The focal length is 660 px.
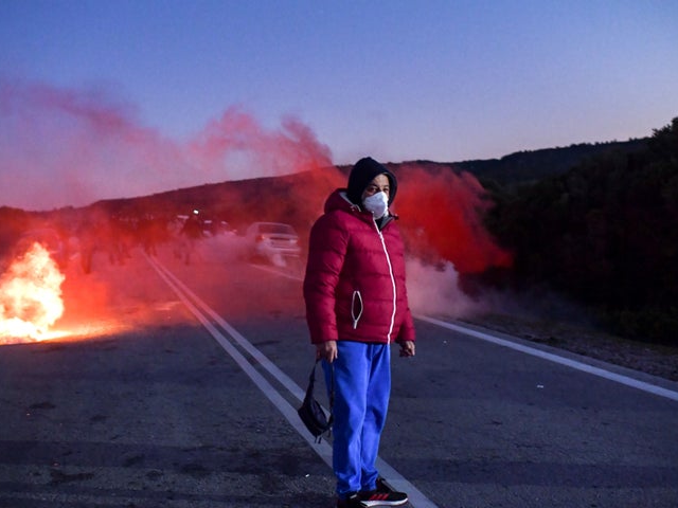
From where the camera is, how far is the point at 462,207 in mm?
20837

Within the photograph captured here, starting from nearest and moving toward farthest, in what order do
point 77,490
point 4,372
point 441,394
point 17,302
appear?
point 77,490 < point 441,394 < point 4,372 < point 17,302

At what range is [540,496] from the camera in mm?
3945

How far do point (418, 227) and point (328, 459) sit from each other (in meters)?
14.2

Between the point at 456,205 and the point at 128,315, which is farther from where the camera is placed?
the point at 456,205

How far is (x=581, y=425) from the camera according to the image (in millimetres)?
5282

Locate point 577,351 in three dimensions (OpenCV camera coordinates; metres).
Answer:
(2.97, 1.22, 8.19)

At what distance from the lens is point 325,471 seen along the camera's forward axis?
14.5 ft

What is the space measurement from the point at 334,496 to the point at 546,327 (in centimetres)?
684

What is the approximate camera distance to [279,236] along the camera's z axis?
2457cm

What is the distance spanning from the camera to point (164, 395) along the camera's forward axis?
6448 mm

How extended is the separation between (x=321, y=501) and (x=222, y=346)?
522 centimetres

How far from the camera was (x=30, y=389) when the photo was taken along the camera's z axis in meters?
6.69

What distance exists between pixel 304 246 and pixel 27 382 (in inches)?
728

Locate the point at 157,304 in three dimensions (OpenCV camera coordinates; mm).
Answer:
(-3813, 1056, 13827)

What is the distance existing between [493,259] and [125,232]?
2165cm

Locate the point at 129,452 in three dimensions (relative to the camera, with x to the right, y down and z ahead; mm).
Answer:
(-1533, 1455, 4827)

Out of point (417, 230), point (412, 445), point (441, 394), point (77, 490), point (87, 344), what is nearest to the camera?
point (77, 490)

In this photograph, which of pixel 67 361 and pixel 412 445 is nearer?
pixel 412 445

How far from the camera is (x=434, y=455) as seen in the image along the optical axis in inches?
185

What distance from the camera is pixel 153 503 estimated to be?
395cm

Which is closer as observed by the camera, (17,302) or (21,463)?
(21,463)

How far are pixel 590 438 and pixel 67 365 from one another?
5865 millimetres
